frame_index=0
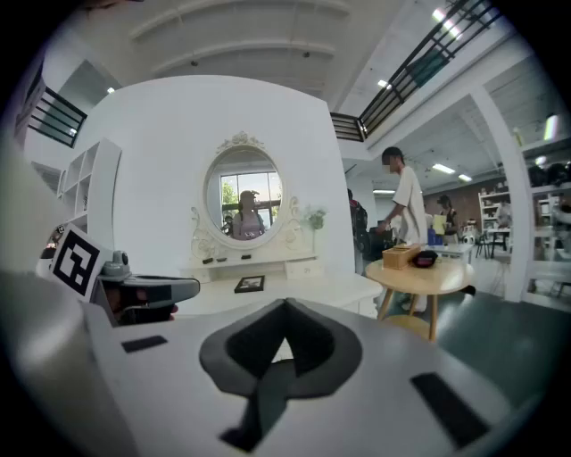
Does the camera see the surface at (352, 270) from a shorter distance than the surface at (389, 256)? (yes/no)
No.

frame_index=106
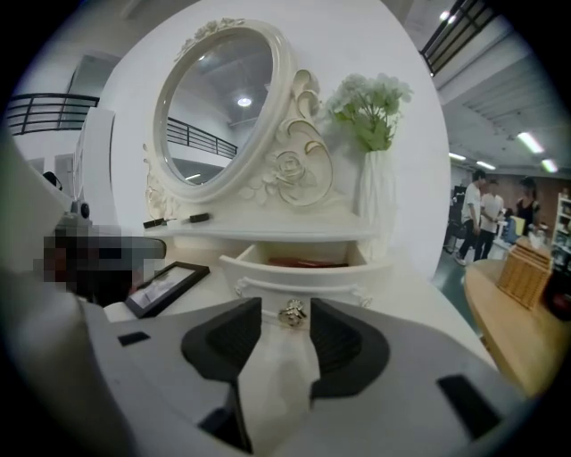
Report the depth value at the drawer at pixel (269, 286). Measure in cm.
11.1 cm.

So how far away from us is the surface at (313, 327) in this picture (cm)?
9.2 cm.

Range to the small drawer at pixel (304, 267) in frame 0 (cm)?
56.6 cm.

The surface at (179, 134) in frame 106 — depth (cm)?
284.4 cm.

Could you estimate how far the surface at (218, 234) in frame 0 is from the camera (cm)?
69.2 cm.

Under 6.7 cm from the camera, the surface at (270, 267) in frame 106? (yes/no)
No.

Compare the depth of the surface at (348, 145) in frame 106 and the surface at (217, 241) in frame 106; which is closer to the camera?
The surface at (348, 145) in frame 106.

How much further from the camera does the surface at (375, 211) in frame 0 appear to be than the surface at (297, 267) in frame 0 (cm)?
368.6 cm.

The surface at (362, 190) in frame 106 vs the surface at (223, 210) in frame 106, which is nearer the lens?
The surface at (362, 190) in frame 106.

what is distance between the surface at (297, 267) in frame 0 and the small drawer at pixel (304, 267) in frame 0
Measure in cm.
2.7 cm.

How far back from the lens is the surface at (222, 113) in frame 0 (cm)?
71.0 cm.

